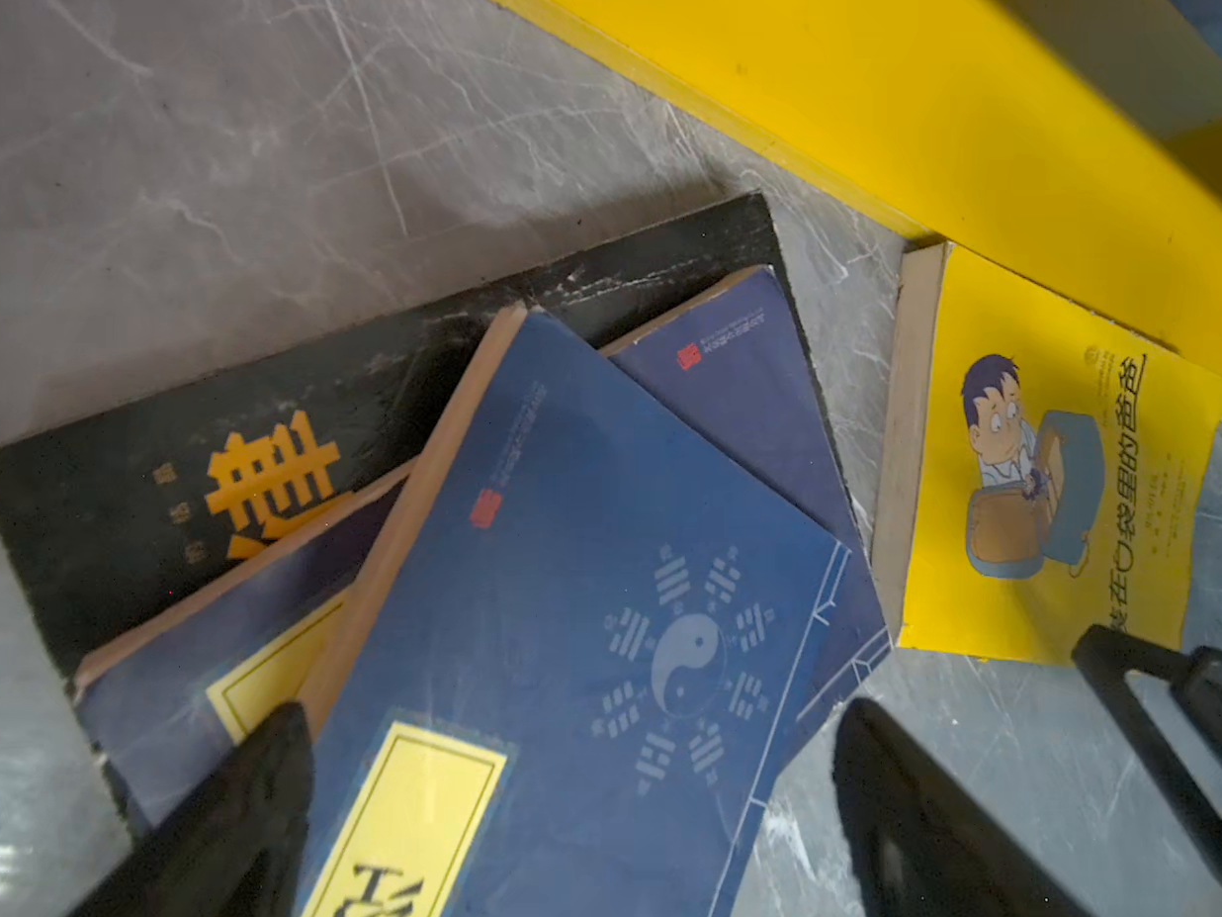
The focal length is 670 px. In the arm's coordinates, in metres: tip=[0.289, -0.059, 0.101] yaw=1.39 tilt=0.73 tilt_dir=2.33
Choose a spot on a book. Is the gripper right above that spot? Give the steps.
Book: at (1053, 423)
Going straight down, the gripper lands at: (463, 650)
Error right in the picture ≈ 0.271 m
Error up in the picture ≈ 0.045 m
Picture right, in the arm's axes = (cos(yaw), sin(yaw)) = (cos(1.39), sin(1.39)) = (0.180, 0.984)
Picture up, in the arm's axes = (-sin(yaw), cos(yaw)) = (-0.984, 0.180)
Move = error right * picture right + error up * picture up = 0.271 * (0.180, 0.984) + 0.045 * (-0.984, 0.180) = (0.005, 0.275) m
New position = tip + move = (0.289, -0.059) + (0.005, 0.275) = (0.294, 0.216) m
Distance to move = sqrt(0.005^2 + 0.275^2) = 0.275 m
Lined up (within 0.02 m)? 0.275 >= 0.02, so no
